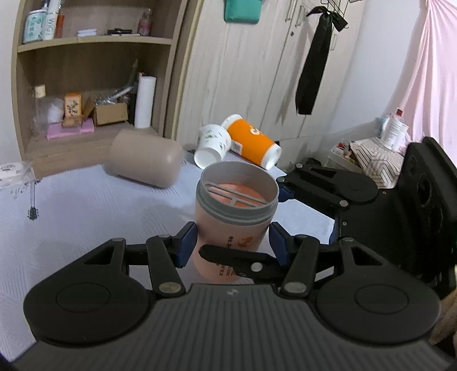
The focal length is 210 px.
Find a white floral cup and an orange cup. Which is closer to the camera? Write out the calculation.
White floral cup: at (213, 145), depth ≈ 39.0 cm
Orange cup: at (251, 144), depth ≈ 46.3 cm
Compare the depths: 39.0 < 46.3
Answer: white floral cup
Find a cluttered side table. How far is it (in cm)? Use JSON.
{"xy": [371, 154], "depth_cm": 63.0}
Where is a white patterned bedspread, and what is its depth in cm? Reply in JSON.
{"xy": [71, 217], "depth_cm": 22.6}
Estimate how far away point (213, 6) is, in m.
0.464
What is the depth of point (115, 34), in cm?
49.9
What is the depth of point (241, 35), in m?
0.576
